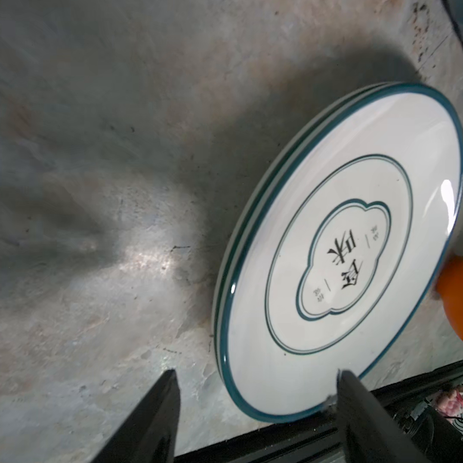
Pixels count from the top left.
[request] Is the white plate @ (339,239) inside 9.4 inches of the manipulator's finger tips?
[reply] yes
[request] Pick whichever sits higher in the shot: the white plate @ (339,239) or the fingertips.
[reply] the white plate @ (339,239)
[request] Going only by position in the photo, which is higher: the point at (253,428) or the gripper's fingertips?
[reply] the gripper's fingertips
